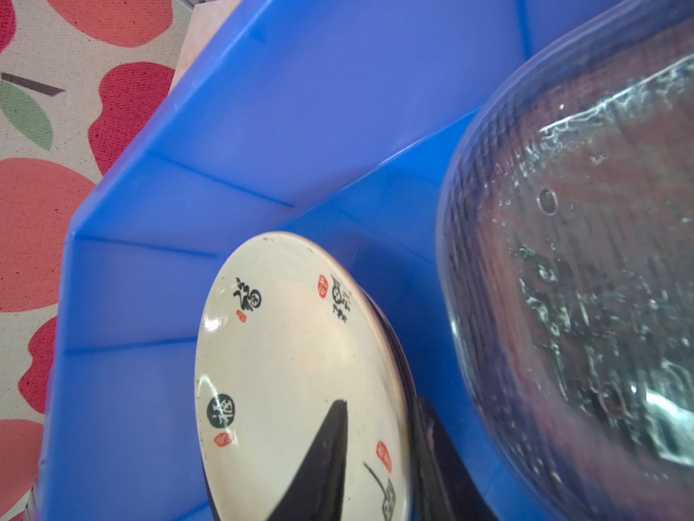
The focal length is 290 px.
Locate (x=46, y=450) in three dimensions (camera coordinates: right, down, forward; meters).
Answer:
(-0.143, 0.085, 0.161)

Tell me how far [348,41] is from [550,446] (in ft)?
0.454

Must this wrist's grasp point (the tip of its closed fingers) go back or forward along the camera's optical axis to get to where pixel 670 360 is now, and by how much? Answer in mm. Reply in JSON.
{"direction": "back", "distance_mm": 22}

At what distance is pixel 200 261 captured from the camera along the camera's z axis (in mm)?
219

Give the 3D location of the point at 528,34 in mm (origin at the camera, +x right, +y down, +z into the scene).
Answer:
(68, -80, 99)

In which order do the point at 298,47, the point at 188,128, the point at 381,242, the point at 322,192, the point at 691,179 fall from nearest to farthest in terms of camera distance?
the point at 691,179, the point at 298,47, the point at 188,128, the point at 381,242, the point at 322,192

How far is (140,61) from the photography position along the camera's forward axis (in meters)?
0.420

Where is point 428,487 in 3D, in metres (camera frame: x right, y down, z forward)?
(0.020, 0.050, 0.069)

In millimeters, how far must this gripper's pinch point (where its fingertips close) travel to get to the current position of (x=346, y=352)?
39

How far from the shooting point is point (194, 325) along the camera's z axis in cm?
21.4

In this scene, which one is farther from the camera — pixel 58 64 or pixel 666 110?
pixel 58 64

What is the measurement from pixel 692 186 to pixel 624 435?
68mm

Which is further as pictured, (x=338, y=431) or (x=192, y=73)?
(x=192, y=73)

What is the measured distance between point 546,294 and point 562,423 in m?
0.037

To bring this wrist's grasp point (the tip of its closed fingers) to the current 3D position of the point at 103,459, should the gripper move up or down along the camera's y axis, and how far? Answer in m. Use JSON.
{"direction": "down", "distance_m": 0.049}

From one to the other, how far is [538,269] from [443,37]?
84mm

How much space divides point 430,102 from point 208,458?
21.7cm

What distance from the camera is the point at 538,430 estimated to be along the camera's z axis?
0.085 metres

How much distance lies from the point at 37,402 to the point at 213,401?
1.601 ft

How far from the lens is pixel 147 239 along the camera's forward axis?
0.195 meters

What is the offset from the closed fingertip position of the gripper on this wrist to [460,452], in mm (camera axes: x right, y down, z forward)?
(41, 32, 31)

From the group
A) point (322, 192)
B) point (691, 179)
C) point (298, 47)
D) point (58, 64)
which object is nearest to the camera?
point (691, 179)

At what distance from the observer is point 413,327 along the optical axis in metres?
0.147

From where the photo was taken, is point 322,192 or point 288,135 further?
point 322,192

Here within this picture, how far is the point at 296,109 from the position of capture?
0.122 m

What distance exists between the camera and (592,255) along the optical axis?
0.083 meters

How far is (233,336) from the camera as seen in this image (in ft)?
0.608
